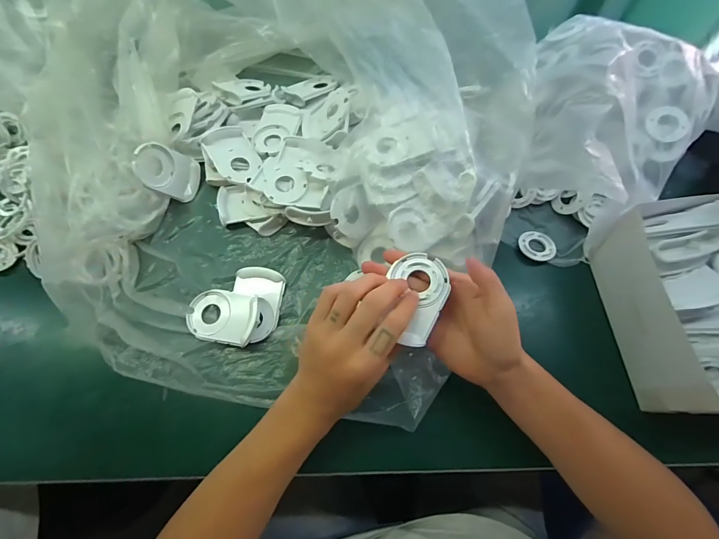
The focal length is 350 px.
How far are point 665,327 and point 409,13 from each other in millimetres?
456

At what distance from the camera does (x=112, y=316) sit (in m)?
0.382

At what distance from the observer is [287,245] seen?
0.438 m

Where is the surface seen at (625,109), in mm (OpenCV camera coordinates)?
(295, -178, 386)

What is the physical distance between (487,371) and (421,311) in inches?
3.05

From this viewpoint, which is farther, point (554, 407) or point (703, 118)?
point (703, 118)

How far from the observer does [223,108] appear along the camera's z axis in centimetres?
48.7

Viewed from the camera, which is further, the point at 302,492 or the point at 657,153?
the point at 302,492

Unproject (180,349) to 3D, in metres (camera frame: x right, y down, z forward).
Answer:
(-0.196, 0.087, 0.382)

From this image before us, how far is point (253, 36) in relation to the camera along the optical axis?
503 mm

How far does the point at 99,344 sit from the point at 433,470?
1.254 ft

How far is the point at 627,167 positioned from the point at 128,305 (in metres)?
0.577

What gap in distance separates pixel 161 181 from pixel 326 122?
0.224 metres

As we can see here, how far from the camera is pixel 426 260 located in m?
0.322

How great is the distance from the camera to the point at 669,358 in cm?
32.2

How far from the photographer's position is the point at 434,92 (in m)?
0.394

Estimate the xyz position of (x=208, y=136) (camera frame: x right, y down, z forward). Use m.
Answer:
(-0.196, -0.172, 0.450)

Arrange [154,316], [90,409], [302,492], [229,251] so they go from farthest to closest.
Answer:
1. [90,409]
2. [302,492]
3. [229,251]
4. [154,316]

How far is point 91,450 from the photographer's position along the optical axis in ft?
2.377

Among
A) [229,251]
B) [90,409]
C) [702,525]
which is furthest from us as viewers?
[90,409]

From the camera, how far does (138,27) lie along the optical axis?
0.426m

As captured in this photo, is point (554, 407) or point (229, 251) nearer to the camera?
point (554, 407)

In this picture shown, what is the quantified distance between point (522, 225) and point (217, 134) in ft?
1.371
